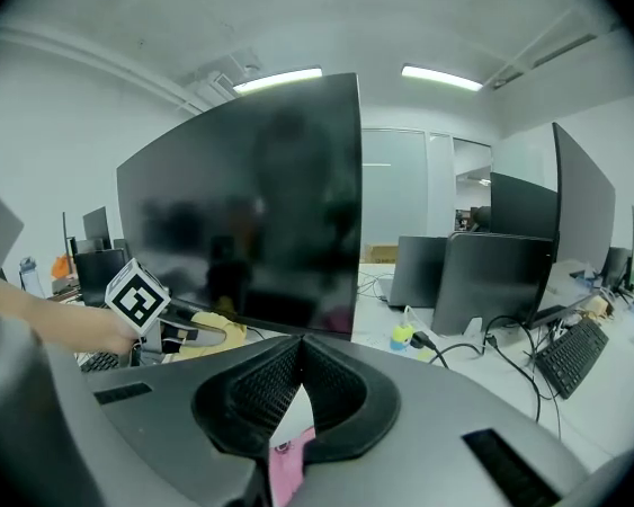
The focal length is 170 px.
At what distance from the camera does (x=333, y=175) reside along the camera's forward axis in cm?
18.8

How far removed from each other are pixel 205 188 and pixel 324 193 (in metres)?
0.193

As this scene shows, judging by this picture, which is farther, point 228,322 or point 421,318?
point 421,318

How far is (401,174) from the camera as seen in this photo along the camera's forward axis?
2.344 metres

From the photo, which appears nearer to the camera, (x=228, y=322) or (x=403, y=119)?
(x=228, y=322)

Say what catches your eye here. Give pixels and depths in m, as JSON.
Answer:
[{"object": "cloth", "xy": [230, 334], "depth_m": 0.276}, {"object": "monitor", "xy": [252, 208], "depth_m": 0.224}]

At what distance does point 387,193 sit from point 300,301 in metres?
2.655

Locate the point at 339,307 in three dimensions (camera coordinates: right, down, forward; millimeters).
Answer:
(33, 78, 241)

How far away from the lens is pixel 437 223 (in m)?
2.448

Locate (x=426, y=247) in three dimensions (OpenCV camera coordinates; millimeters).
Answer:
(303, -16, 432)

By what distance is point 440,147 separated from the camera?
7.017 feet

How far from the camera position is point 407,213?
2.481m

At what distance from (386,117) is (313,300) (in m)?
3.089

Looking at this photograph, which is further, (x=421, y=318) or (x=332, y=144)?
(x=421, y=318)

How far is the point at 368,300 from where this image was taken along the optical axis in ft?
1.880

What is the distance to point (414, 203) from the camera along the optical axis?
242.5 centimetres

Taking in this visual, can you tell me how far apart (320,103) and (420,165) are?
114.56 inches

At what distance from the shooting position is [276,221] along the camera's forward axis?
221 mm
